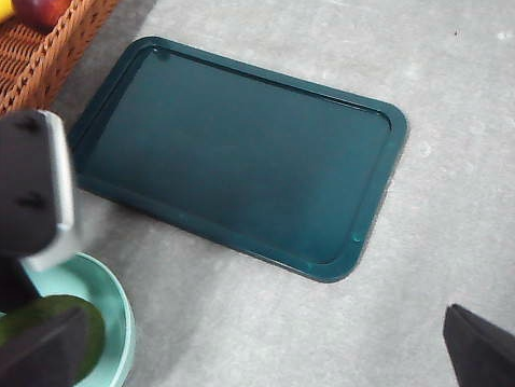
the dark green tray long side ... 275 mm
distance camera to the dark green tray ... 411 mm
